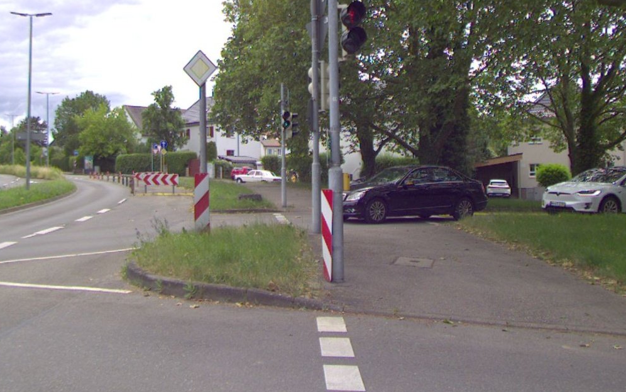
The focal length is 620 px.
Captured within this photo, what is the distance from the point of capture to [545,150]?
55055 mm

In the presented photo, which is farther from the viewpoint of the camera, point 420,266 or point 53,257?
point 53,257

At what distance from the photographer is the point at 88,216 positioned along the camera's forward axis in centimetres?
1572

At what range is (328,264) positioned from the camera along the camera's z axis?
7071 millimetres

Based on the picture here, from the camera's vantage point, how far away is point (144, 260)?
7.45m

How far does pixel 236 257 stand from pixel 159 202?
14.7 metres

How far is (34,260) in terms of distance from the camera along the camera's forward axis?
8.85m

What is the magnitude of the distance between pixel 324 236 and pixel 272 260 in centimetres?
66

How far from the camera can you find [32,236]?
1166 centimetres

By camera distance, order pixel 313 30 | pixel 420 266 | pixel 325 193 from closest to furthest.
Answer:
pixel 325 193 < pixel 420 266 < pixel 313 30

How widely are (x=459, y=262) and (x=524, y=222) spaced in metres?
3.71

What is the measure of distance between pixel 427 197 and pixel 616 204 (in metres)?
4.75

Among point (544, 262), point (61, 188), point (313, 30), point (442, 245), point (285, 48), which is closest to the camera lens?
point (544, 262)

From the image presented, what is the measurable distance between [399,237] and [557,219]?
12.3 ft

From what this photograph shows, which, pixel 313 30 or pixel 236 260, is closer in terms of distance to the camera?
pixel 236 260

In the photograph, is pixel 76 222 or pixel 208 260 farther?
pixel 76 222

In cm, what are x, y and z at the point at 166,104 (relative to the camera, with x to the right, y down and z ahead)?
(-1754, -1050, 7213)

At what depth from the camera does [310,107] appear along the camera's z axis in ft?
37.2

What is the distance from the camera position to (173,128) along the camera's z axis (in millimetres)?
73321

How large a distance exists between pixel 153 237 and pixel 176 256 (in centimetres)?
135

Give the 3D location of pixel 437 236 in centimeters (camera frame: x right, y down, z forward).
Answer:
(209, 65, 1089)

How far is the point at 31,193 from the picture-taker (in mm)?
24494

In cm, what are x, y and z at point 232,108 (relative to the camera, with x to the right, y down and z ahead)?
(-538, -551, 4017)
